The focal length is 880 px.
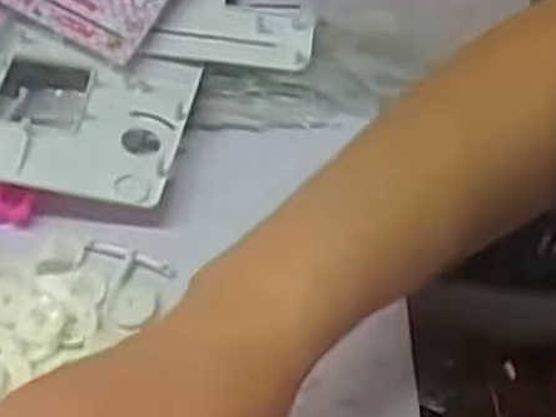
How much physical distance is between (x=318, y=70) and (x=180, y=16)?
0.092m

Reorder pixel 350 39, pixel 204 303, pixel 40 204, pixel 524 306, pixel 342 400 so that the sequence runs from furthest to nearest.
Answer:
pixel 524 306 → pixel 350 39 → pixel 40 204 → pixel 342 400 → pixel 204 303

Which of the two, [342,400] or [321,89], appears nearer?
[342,400]

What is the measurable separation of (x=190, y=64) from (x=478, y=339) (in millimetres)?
652

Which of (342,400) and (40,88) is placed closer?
(342,400)

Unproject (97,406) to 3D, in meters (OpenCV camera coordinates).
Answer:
(-0.048, 0.052, 0.232)

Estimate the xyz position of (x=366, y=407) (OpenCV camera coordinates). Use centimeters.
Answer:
(4.0, 9.0, 40.1)

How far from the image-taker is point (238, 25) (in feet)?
1.729

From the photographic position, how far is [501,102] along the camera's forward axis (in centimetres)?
34.5

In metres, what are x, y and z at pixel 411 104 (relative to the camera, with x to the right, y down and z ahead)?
(0.052, -0.041, 0.342)

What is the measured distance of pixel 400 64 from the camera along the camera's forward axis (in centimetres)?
50.7

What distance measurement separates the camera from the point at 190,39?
523 millimetres

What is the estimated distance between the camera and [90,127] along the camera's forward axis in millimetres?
469

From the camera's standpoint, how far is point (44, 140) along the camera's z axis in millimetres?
451

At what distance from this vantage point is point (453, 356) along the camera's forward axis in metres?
1.034

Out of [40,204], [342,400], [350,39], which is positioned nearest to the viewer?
[342,400]

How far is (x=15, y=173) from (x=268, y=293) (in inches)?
8.15

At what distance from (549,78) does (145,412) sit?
213mm

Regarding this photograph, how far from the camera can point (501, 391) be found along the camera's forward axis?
3.453ft

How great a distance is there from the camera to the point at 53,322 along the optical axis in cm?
40.9

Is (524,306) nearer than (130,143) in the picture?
No

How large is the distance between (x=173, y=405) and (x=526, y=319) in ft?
2.872

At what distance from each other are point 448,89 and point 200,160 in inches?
7.54
